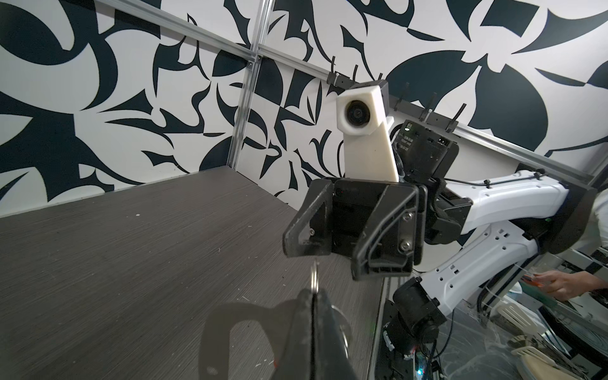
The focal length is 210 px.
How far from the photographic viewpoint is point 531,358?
0.52 metres

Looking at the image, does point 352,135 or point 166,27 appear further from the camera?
point 166,27

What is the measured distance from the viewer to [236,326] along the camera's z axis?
15.06 inches

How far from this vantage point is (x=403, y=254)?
0.16 m

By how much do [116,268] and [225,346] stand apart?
247mm

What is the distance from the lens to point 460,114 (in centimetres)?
59.2

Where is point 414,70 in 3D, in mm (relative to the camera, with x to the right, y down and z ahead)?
(297, -302, 615)

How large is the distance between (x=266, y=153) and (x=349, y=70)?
16.85 inches

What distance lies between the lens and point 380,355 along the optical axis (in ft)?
1.40

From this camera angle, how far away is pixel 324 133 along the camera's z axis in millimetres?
767

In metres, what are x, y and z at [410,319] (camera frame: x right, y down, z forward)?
(0.194, 0.254, 0.417)

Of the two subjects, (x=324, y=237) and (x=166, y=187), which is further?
(x=166, y=187)

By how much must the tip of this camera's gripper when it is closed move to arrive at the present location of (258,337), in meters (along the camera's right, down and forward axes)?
(-0.096, 0.211, 0.286)

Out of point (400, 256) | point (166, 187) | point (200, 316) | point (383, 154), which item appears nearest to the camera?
point (400, 256)

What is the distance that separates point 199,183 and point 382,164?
68.8cm

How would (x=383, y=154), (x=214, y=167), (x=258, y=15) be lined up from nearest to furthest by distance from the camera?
(x=383, y=154), (x=258, y=15), (x=214, y=167)

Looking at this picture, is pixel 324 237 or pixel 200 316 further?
pixel 200 316

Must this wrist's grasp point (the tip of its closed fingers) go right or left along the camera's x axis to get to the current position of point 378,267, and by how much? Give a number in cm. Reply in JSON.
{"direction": "right", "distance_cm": 4.6}

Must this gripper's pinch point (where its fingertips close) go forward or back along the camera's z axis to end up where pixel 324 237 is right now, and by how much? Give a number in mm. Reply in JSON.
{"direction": "forward", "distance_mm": 98}

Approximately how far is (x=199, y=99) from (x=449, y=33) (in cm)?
75.6

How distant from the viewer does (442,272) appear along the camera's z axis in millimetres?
414

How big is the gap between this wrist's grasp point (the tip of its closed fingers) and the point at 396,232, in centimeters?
9.3

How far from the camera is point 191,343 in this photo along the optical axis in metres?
0.34

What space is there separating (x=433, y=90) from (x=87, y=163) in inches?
35.86

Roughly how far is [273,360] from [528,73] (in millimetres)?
775

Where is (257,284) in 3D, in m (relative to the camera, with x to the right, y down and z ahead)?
(-0.120, 0.214, 0.470)

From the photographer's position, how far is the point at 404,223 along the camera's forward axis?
0.16m
